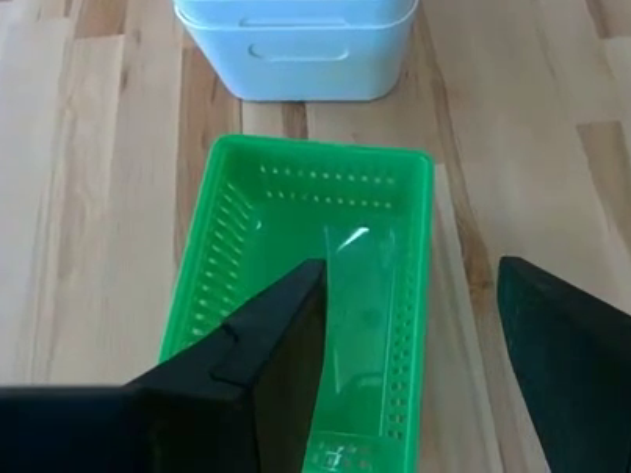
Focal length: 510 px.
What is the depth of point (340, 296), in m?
0.293
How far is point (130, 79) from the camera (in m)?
0.359
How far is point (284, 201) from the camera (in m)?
0.305
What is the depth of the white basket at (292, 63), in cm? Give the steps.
Actual span ≈ 11.7 cm
Opposite edges: (207, 56), (403, 50)
Apparent span = √((403 − 207)² + (56 − 50)²) = 196 px
Distance = focal length × actual span / apparent span = 510 × 11.7 / 196 = 30.4 cm
